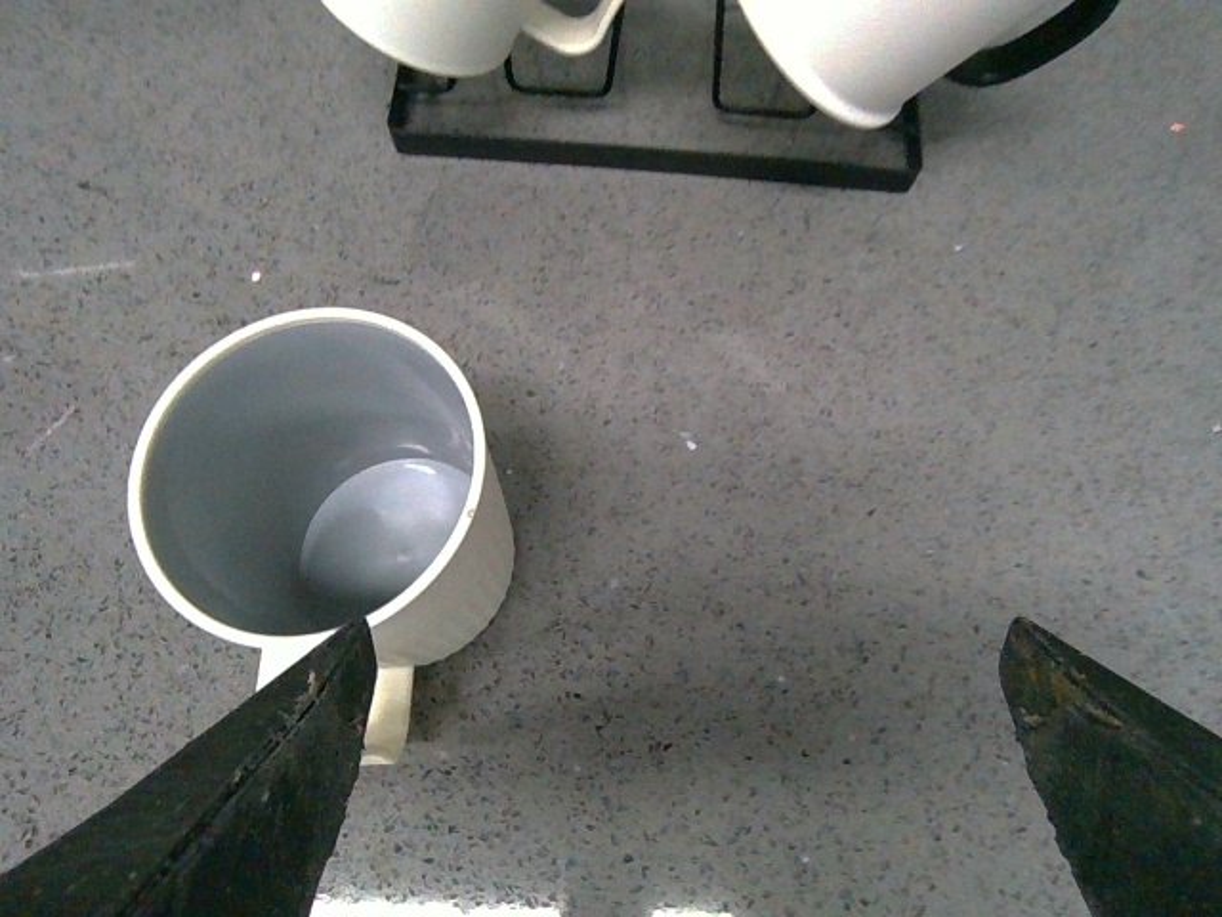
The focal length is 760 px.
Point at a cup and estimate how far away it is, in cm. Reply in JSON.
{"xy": [316, 488], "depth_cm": 25.8}
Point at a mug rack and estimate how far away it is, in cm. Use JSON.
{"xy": [655, 104], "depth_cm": 33.4}
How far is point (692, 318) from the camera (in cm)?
30.0
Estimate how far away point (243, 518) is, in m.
0.212
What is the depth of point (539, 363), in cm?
29.1
